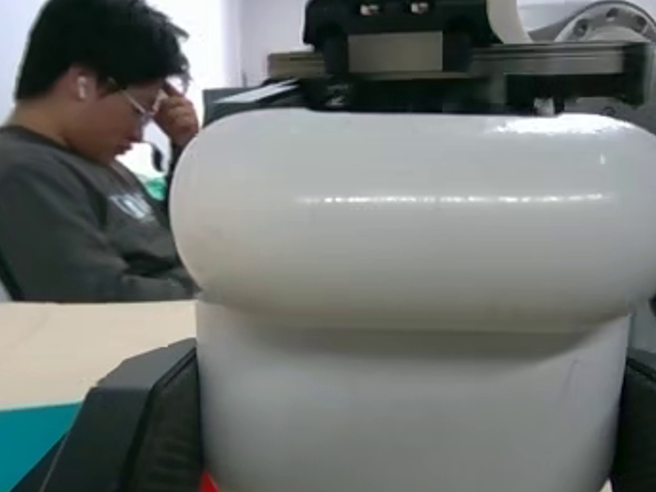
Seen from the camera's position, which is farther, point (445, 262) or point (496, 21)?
point (496, 21)

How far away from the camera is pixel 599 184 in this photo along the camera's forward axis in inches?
3.00

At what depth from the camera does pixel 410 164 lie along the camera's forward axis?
0.078 meters

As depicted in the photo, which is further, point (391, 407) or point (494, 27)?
point (494, 27)

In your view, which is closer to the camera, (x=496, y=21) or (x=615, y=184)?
(x=615, y=184)

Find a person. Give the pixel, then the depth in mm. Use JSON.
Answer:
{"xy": [94, 184], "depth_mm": 1024}

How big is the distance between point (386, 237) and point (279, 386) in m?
0.022

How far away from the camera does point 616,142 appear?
0.265ft

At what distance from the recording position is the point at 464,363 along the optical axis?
8.1cm

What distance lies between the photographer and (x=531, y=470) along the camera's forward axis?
0.269 ft

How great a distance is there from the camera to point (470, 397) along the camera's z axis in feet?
0.267

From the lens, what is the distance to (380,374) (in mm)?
82

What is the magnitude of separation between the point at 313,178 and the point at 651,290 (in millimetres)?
37

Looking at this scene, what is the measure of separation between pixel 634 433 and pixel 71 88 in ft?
3.528

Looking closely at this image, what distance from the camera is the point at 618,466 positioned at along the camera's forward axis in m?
0.090

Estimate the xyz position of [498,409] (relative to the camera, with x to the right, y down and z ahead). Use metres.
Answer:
(0.019, 0.018, 0.081)

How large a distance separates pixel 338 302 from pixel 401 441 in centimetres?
1.9

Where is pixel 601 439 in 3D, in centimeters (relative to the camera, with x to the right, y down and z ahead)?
(3.2, 2.2, 8.4)
